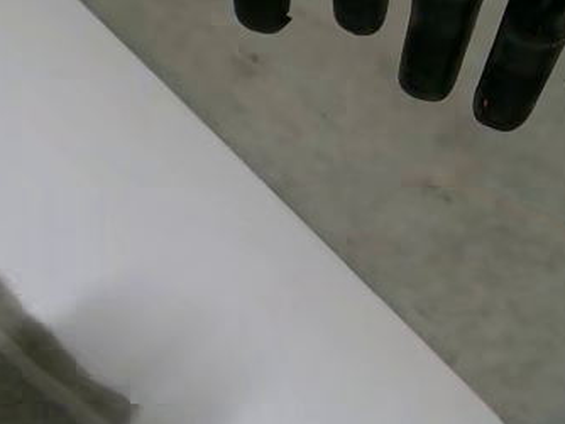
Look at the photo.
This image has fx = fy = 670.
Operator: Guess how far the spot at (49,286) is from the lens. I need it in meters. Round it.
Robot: 0.32
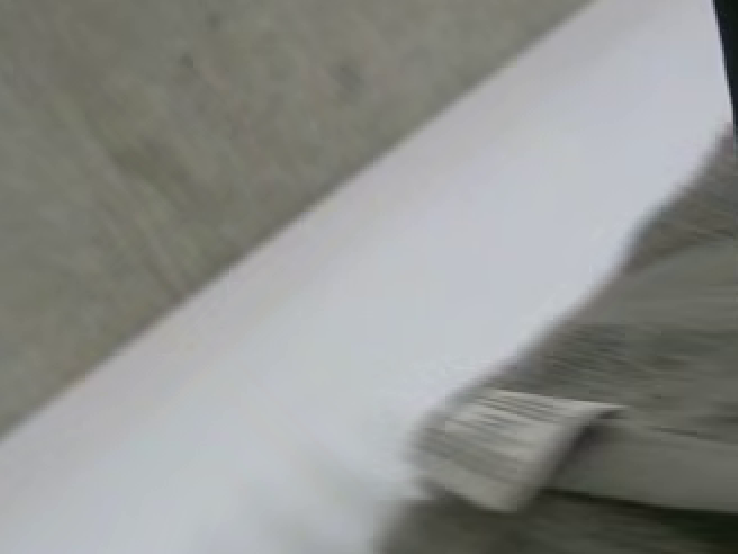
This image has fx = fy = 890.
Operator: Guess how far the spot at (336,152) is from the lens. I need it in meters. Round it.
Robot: 0.73
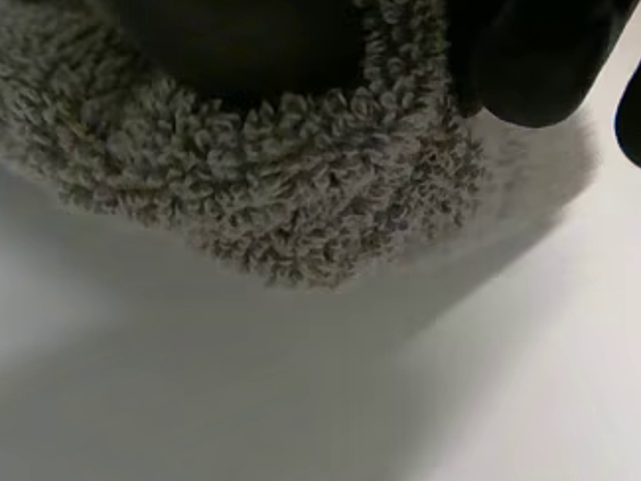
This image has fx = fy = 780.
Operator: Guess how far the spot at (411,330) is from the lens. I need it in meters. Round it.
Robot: 0.20
